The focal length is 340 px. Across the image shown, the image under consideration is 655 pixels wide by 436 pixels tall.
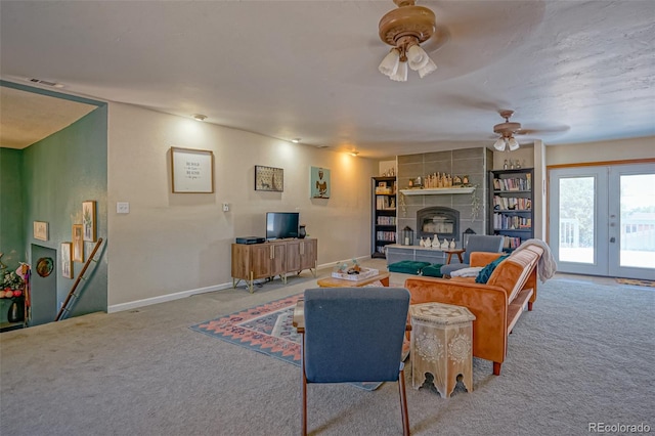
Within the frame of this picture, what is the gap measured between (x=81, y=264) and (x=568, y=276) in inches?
314

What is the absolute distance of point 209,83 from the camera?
343 cm

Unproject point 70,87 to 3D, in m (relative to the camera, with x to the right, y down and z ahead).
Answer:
(-2.66, -1.35, 3.55)

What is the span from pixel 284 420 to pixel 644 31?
3556mm

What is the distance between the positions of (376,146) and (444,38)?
444 cm

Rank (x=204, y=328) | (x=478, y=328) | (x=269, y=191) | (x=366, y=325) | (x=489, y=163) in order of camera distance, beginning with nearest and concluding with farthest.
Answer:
(x=366, y=325), (x=478, y=328), (x=204, y=328), (x=269, y=191), (x=489, y=163)

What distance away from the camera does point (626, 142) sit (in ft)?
20.1

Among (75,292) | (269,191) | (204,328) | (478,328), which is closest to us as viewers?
(478,328)

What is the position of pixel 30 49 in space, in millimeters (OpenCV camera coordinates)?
(-2317, -1312, 2680)

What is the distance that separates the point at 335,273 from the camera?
4039mm

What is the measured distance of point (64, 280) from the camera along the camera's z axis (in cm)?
528

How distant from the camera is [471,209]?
700cm

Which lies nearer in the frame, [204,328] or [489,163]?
[204,328]

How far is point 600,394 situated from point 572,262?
520cm

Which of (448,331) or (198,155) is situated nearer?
(448,331)

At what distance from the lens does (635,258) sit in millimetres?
6059

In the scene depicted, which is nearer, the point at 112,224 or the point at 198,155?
the point at 112,224

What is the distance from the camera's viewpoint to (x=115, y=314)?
398 centimetres

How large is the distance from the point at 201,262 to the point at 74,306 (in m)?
1.75

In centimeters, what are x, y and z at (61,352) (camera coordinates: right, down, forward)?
(-230, 117, 298)

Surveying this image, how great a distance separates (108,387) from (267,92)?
2.98 m

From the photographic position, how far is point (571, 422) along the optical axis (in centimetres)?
202

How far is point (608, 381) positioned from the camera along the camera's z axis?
2486mm
